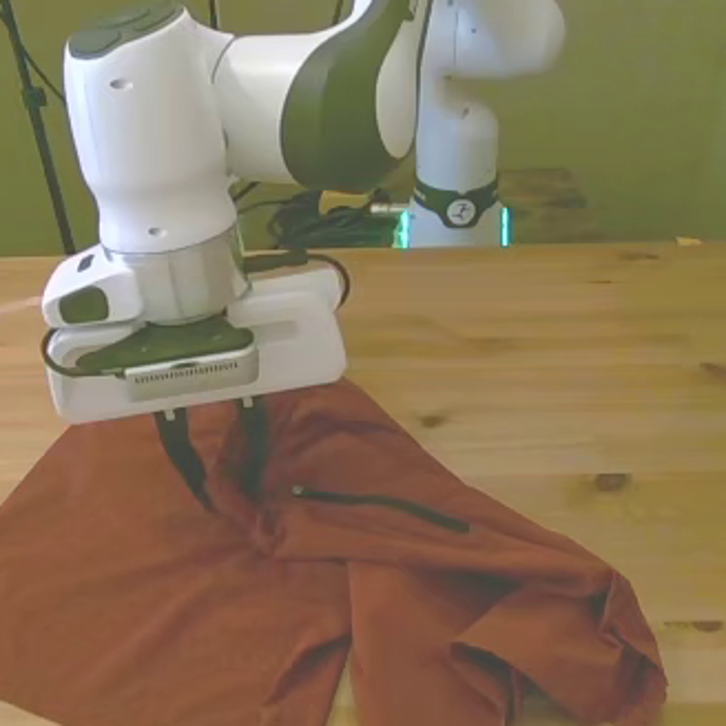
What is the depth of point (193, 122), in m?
0.497
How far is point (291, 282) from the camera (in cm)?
57.1
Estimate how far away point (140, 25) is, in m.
0.480
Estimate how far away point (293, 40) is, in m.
0.540
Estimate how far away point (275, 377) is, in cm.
59.4
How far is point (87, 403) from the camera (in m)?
0.588
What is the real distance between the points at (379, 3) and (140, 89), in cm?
16.5
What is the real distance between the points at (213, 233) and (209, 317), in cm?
6.1
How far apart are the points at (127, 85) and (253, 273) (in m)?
0.152
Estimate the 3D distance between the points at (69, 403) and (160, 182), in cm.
18.0
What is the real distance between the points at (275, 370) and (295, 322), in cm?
3.8
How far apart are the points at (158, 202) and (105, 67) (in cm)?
8.0
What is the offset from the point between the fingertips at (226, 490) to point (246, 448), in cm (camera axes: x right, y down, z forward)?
1.8, -3.6, -2.9
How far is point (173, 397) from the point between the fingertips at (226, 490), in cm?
10.2
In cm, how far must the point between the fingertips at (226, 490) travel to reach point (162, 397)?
10.6
